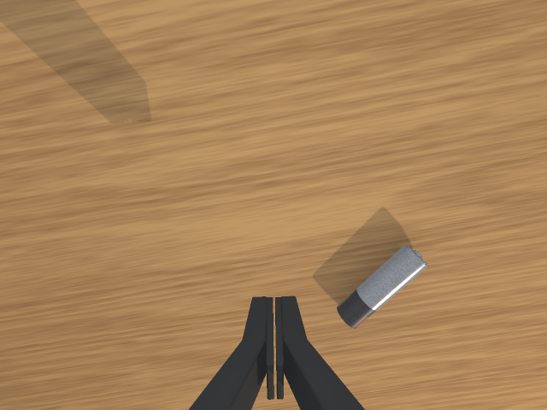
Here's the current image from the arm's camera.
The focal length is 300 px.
**I wonder if the battery at (x=381, y=286) is further away from the camera than pixel (x=107, y=370). Yes or no?**
no

**How far off is pixel (x=516, y=129) from whoever took this picture?**
about 13.3 cm

**How much is the distance from pixel (x=516, y=129) to the battery at (x=381, y=286)?**
about 9.4 cm

